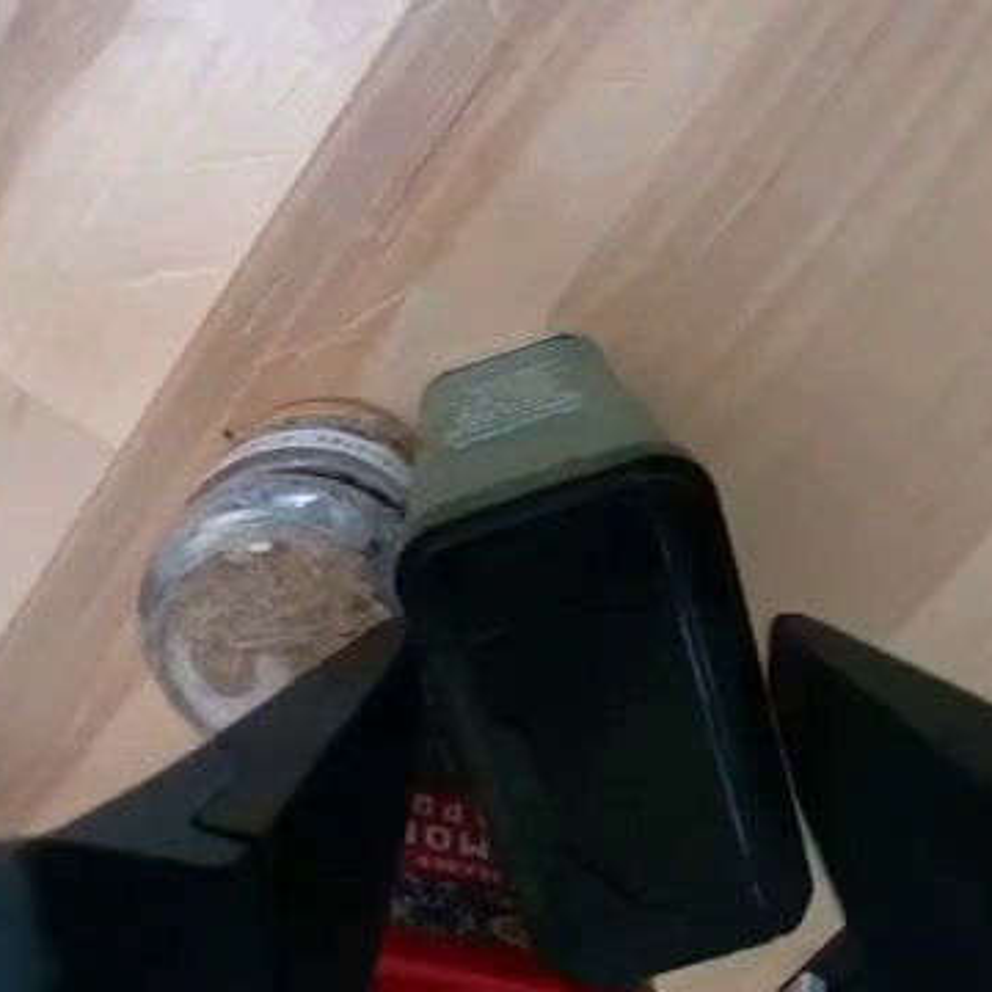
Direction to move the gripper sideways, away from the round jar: right.
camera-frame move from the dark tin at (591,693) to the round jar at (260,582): 38 mm left, 8 mm up and 24 mm forward
